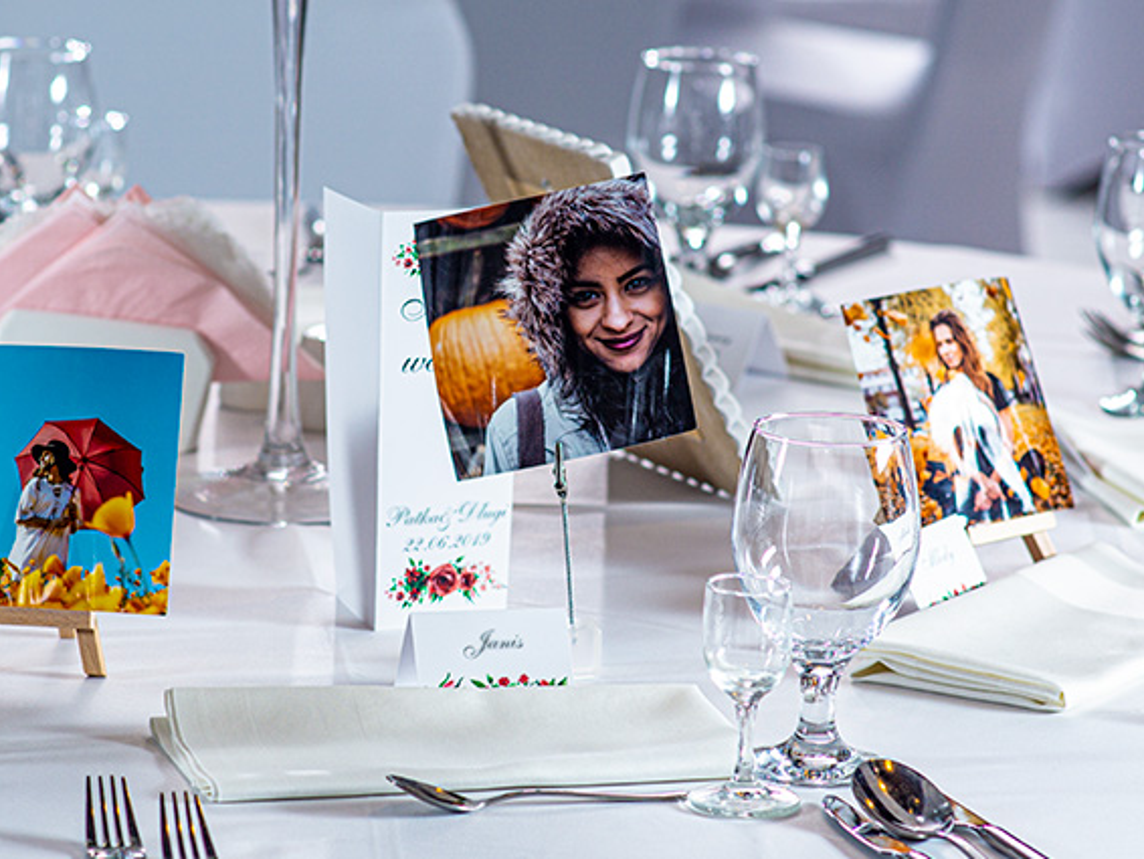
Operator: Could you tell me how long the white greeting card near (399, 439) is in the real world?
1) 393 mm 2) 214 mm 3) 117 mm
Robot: 2)
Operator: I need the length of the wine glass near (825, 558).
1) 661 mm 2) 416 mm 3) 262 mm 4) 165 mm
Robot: 4)
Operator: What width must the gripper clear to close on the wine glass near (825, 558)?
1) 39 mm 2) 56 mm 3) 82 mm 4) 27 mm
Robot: 3)
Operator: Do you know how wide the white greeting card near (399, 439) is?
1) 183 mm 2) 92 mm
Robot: 2)
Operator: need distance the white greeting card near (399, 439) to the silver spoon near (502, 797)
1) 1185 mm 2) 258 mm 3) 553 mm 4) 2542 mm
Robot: 2)
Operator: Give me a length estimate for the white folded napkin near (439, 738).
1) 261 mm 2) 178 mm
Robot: 1)
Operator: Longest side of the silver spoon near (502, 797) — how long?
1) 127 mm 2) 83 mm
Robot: 1)
